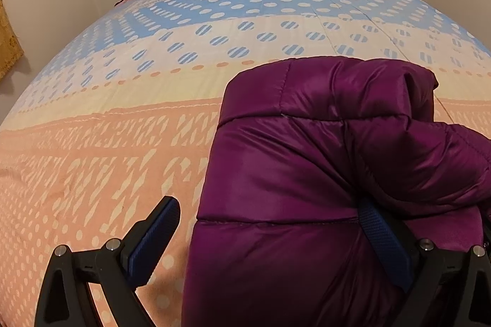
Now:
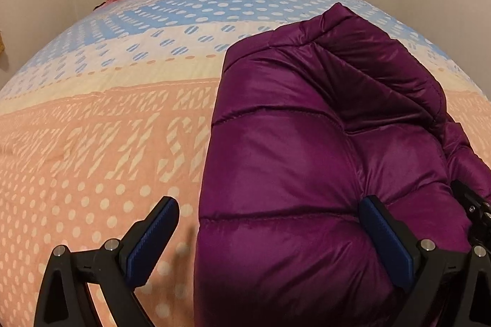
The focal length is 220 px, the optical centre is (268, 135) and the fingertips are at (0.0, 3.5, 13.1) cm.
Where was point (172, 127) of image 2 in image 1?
[169, 171]
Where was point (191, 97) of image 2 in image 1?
[193, 126]
